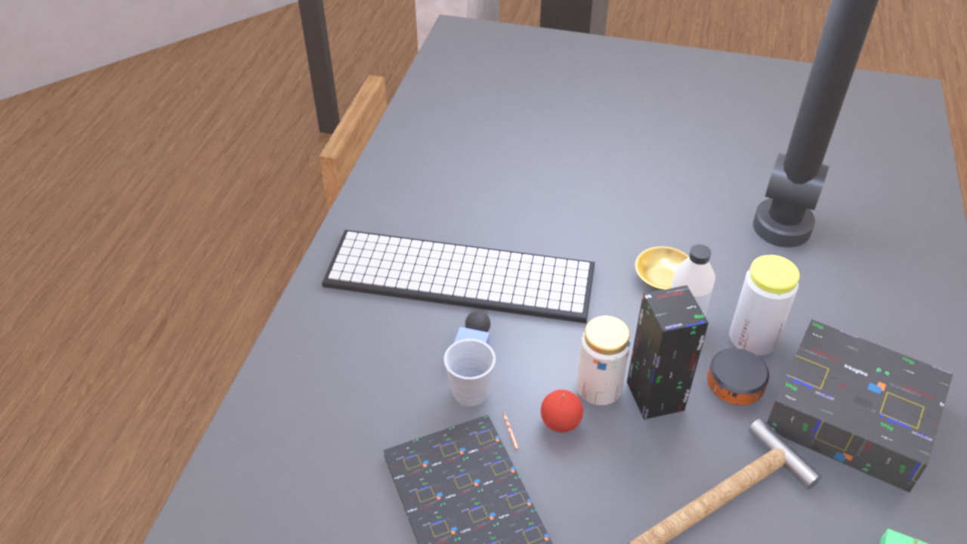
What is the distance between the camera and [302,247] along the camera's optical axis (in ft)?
8.769

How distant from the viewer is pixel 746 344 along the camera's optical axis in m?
1.351

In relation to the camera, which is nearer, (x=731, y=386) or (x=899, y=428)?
(x=899, y=428)

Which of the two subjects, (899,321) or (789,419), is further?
(899,321)

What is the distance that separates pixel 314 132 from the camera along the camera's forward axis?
3.069m

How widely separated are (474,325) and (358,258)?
0.254 meters

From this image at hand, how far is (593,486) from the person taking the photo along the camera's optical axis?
1210mm

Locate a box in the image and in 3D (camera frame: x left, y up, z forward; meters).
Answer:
(861,405), at (-0.515, -0.182, 1.219)

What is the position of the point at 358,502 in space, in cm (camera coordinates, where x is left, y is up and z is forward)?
(16.7, -30.7, 119.3)

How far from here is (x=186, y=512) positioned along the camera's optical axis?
1.183 metres

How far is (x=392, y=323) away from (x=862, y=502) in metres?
0.723

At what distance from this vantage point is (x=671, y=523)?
1143 mm

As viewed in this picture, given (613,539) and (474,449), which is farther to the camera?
(474,449)

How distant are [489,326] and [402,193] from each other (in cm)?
37.8

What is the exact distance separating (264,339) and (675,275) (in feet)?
2.094

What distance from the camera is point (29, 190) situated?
2856mm

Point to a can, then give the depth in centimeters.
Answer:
(737, 376), 129.6 centimeters

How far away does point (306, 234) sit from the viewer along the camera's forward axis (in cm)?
271.2

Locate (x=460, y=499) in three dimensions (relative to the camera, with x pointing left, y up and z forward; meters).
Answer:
(0.030, -0.300, 1.181)
